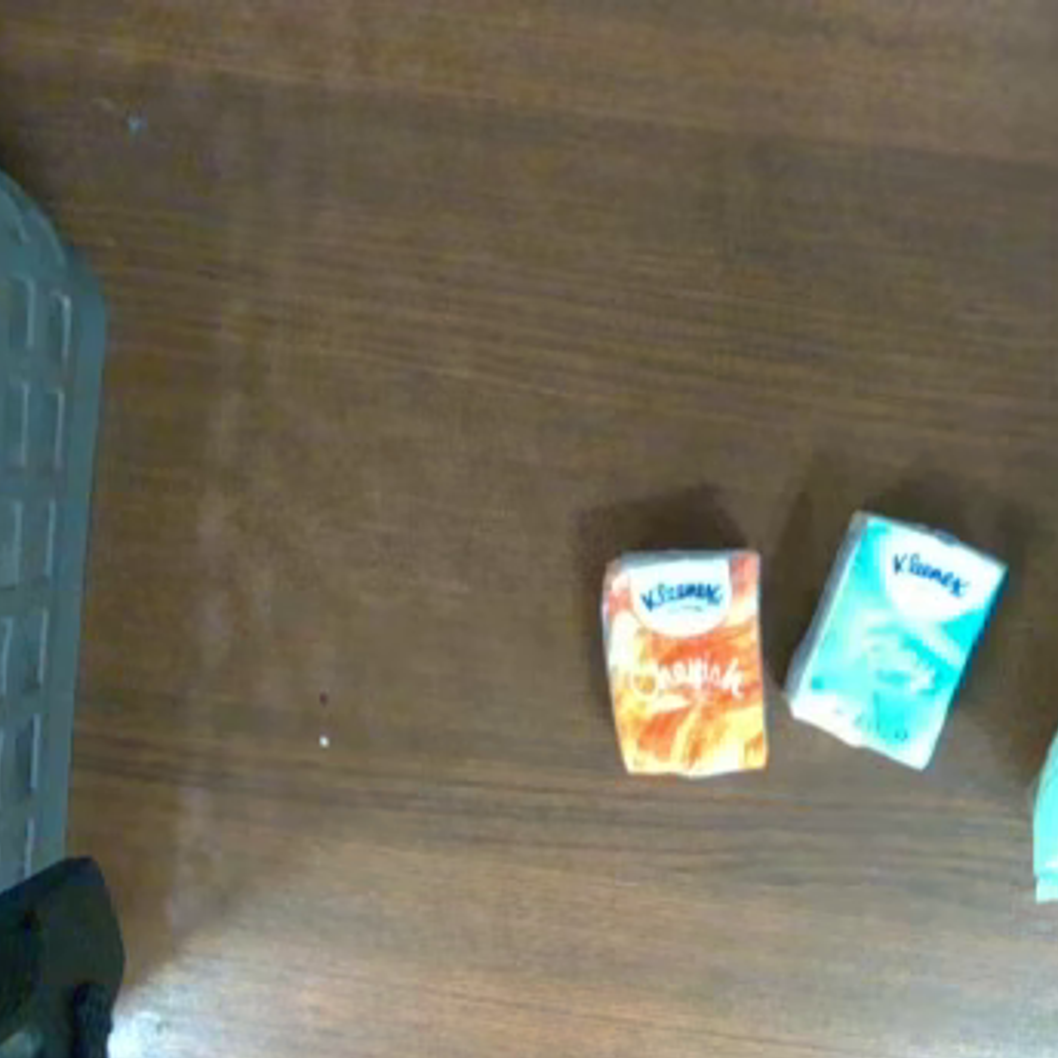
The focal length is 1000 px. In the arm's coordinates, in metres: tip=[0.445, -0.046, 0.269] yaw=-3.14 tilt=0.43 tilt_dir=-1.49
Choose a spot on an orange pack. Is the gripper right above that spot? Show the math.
Orange pack: pixel (681, 598)
Spot straight below the gripper: (644, 636)
Error right in the picture ≈ 0.013 m
Error up in the picture ≈ 0.013 m
Picture right, in the arm's axes = (cos(yaw), sin(yaw)) = (cos(-3.14), sin(-3.14)) = (-1.000, -0.002)
Picture up, in the arm's axes = (-sin(yaw), cos(yaw)) = (0.002, -1.000)
Move = error right * picture right + error up * picture up = 0.013 * (-1.000, -0.002) + 0.013 * (0.002, -1.000) = (-0.013, -0.013) m
Goal = tip + move = (0.445, -0.046) + (-0.013, -0.013) = (0.432, -0.059) m
Length of the move = sqrt((-0.013)^2 + (-0.013)^2) = 0.018 m
Lined up (within 0.02 m)? 0.018 < 0.02, so yes
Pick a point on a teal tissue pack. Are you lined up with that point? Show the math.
Teal tissue pack: pixel (911, 585)
Spot straight below the gripper: (644, 636)
Error right in the picture ≈ 0.091 m
Error up in the picture ≈ 0.019 m
Picture right, in the arm's axes = (cos(yaw), sin(yaw)) = (cos(-3.14), sin(-3.14)) = (-1.000, -0.002)
Picture up, in the arm's axes = (-sin(yaw), cos(yaw)) = (0.002, -1.000)
Move = error right * picture right + error up * picture up = 0.091 * (-1.000, -0.002) + 0.019 * (0.002, -1.000) = (-0.091, -0.019) m
Goal = tip + move = (0.445, -0.046) + (-0.091, -0.019) = (0.354, -0.065) m
Length of the move = sqrt((-0.091)^2 + (-0.019)^2) = 0.093 m
Lined up (within 0.02 m)? 0.093 >= 0.02, so no
